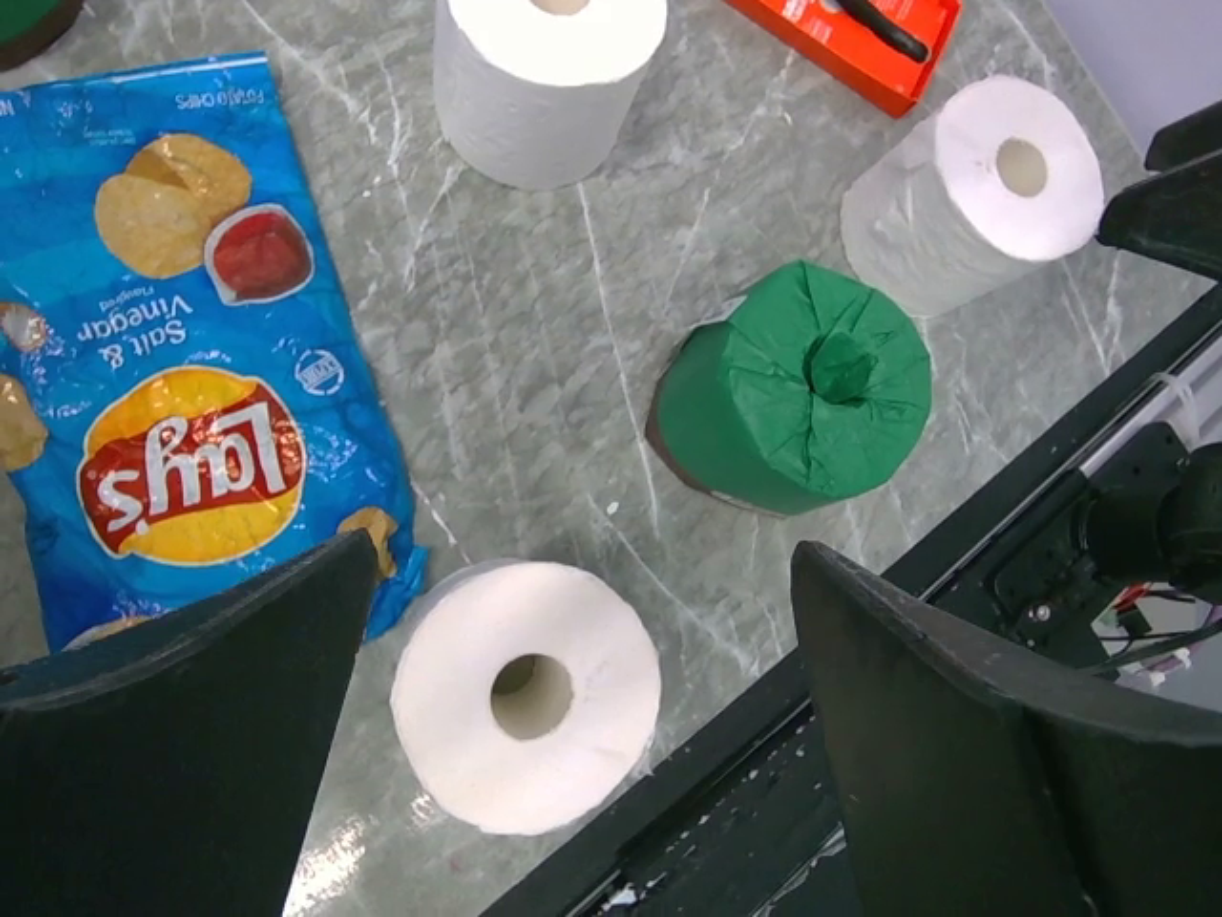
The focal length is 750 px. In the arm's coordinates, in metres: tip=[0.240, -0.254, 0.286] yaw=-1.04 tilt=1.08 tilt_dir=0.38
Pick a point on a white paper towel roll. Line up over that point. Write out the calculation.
White paper towel roll: at (986, 195)
Where the gripper would land: (485, 576)
Error right in the image ≈ 0.262 m
Error up in the image ≈ 0.211 m
Image right, in the arm's axes = (cos(yaw), sin(yaw)) = (cos(-1.04), sin(-1.04)) = (0.506, -0.862)
Image up, in the arm's axes = (-sin(yaw), cos(yaw)) = (0.862, 0.506)
Move = error right × image right + error up × image up = 0.262 × (0.506, -0.862) + 0.211 × (0.862, 0.506) = (0.314, -0.119) m
New position = tip + move = (0.240, -0.254) + (0.314, -0.119) = (0.554, -0.373) m
Length of the move = √(0.314² + (-0.119)²) = 0.336 m
Lined up to begin with (within 0.02 m)? 0.336 ≥ 0.02, so no
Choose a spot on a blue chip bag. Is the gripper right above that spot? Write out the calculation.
Blue chip bag: at (197, 430)
Where the gripper would land: (485, 576)
Error right in the image ≈ -0.134 m
Error up in the image ≈ 0.070 m
Image right, in the arm's axes = (cos(yaw), sin(yaw)) = (cos(-1.04), sin(-1.04)) = (0.506, -0.862)
Image up, in the arm's axes = (-sin(yaw), cos(yaw)) = (0.862, 0.506)
Move = error right × image right + error up × image up = -0.134 × (0.506, -0.862) + 0.070 × (0.862, 0.506) = (-0.007, 0.151) m
New position = tip + move = (0.240, -0.254) + (-0.007, 0.151) = (0.233, -0.103) m
Length of the move = √((-0.007)² + 0.151²) = 0.151 m
Lined up (within 0.02 m)? 0.151 ≥ 0.02, so no
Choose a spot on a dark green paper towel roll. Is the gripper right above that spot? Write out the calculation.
Dark green paper towel roll: at (791, 405)
Where the gripper would land: (485, 576)
Error right in the image ≈ 0.135 m
Error up in the image ≈ 0.081 m
Image right, in the arm's axes = (cos(yaw), sin(yaw)) = (cos(-1.04), sin(-1.04)) = (0.506, -0.862)
Image up, in the arm's axes = (-sin(yaw), cos(yaw)) = (0.862, 0.506)
Move = error right × image right + error up × image up = 0.135 × (0.506, -0.862) + 0.081 × (0.862, 0.506) = (0.138, -0.075) m
New position = tip + move = (0.240, -0.254) + (0.138, -0.075) = (0.378, -0.329) m
Length of the move = √(0.138² + (-0.075)²) = 0.157 m
Lined up (within 0.02 m)? 0.157 ≥ 0.02, so no
